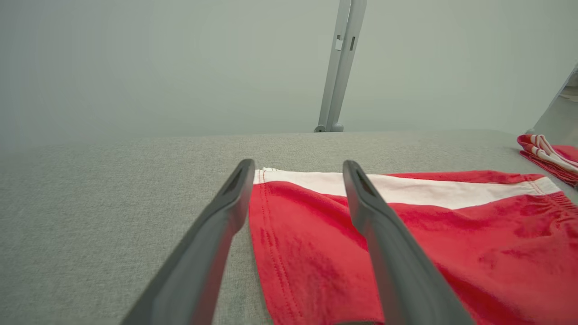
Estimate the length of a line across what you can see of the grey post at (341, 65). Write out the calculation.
True size ≈ 7.1 cm
Edges: (328, 63), (351, 67)
Size in pixels = √((351 - 328)² + (67 - 63)²) = 23 px
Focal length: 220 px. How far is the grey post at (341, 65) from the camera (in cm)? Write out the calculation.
Distance from the camera = focal length · true size / size in pixels = 220 · 7.1 / 23 = 67.9 cm
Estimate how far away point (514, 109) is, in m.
0.864
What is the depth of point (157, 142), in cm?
32.7
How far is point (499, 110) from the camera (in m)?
0.853
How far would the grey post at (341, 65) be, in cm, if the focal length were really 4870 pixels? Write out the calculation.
Distance from the camera = focal length · true size / size in pixels = 4870 · 7.1 / 23 = 1503.3 cm
